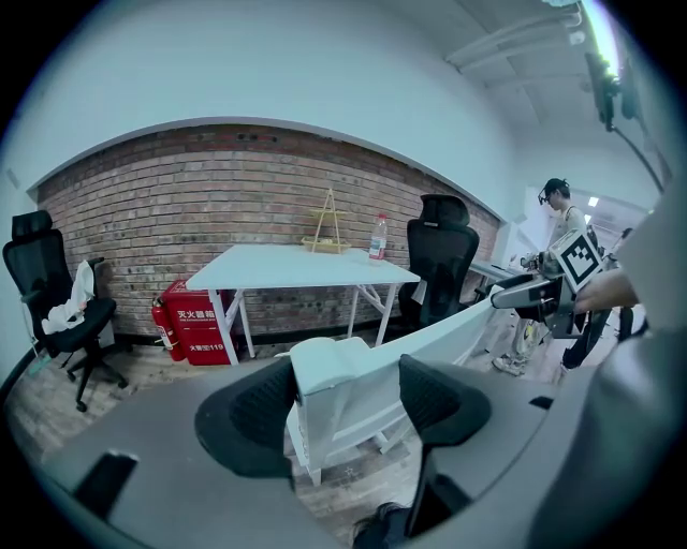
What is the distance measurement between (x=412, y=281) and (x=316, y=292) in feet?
2.349

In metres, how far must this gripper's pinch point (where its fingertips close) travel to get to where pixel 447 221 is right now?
0.919

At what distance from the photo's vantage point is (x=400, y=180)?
3.535ft

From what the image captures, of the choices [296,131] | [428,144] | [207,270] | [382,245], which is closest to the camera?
[207,270]

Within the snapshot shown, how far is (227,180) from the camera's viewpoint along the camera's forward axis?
70.0cm

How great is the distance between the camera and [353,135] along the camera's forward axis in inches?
29.09

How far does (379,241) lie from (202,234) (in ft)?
3.170

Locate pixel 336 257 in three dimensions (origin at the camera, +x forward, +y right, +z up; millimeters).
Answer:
(761, -39, 90)

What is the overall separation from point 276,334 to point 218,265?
797 millimetres

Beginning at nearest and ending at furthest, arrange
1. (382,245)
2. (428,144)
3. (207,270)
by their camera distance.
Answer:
(207,270)
(382,245)
(428,144)

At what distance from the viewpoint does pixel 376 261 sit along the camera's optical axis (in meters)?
0.676

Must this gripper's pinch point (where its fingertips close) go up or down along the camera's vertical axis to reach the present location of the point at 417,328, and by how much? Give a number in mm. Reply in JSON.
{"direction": "down", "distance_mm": 302}

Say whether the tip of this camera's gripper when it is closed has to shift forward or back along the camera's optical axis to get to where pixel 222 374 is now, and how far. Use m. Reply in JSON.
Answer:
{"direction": "back", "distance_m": 0.053}

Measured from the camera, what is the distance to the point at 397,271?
667 millimetres

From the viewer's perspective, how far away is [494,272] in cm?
122.4

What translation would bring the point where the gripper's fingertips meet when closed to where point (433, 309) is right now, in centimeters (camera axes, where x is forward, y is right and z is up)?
(84.6, 55.7, -15.5)

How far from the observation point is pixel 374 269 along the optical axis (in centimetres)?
64.9

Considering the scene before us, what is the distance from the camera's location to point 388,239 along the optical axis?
1215mm

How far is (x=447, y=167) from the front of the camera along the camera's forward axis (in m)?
1.038

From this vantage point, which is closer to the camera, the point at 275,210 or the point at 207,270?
the point at 207,270

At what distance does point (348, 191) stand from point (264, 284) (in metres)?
0.844

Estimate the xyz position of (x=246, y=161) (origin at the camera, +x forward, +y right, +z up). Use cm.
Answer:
(70.3, -54.2, 63.9)

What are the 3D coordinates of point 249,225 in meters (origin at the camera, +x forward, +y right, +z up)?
(0.832, -0.546, 0.295)

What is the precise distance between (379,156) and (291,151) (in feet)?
1.921

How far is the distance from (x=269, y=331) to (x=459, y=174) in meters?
2.049

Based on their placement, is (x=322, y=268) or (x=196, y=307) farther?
(x=196, y=307)
